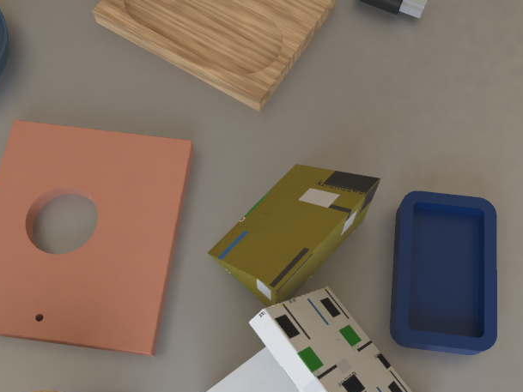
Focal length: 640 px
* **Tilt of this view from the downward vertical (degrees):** 22
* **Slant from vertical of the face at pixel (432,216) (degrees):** 90
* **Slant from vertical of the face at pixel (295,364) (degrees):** 56
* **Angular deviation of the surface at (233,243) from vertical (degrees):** 41
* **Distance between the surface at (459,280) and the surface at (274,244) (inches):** 4
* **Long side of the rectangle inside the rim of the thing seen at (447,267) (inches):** 3
